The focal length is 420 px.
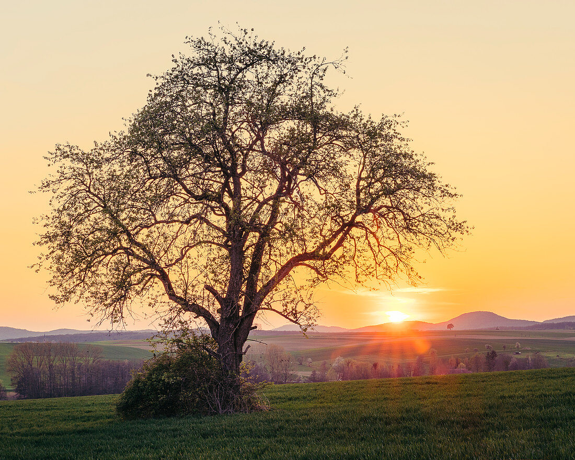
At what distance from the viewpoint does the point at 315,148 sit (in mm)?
19297

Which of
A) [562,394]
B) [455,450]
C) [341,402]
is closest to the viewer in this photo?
[455,450]

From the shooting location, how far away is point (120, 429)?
1559cm

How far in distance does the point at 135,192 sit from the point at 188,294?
5260 millimetres

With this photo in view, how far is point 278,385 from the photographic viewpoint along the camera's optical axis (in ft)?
107

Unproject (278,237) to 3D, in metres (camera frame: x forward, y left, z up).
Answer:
(17.36, 0.36, -0.32)

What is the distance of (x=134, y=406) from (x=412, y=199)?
16.0 meters

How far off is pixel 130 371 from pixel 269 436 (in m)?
10.4

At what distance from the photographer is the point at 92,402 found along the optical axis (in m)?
28.5

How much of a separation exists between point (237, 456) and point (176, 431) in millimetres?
4779

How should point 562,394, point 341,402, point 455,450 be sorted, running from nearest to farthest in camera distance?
point 455,450 → point 562,394 → point 341,402

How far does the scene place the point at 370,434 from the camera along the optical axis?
36.9 ft

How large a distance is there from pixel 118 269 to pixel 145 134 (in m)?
6.27

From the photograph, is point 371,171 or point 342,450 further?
point 371,171

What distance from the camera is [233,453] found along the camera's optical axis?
10352mm

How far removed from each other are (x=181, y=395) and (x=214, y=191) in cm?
913

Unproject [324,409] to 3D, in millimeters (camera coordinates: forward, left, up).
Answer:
(16656, -1473, -7156)

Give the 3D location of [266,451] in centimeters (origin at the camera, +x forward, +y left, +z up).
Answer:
(1029, 52, -548)

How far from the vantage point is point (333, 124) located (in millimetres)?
19812

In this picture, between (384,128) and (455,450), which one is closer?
(455,450)

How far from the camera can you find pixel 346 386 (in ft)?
84.8

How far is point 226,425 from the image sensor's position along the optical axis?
46.3 ft

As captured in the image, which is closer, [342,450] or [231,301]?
[342,450]
